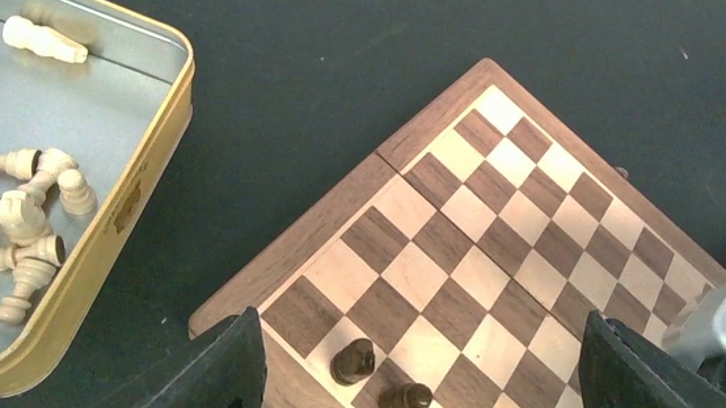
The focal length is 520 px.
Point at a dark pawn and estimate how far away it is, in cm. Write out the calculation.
Pixel: (354, 364)
Endpoints: (345, 347), (362, 378)
Span in the image = √((362 − 345)² + (378 − 347)²) = 35 px
True span ≈ 1.6 cm
Distance = focal length × true span / span in the image = 520 × 1.6 / 35 = 23.8 cm
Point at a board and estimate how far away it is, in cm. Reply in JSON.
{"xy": [467, 249], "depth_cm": 31.3}
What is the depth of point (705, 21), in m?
0.638
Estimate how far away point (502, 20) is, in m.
0.478
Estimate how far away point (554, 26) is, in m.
0.506
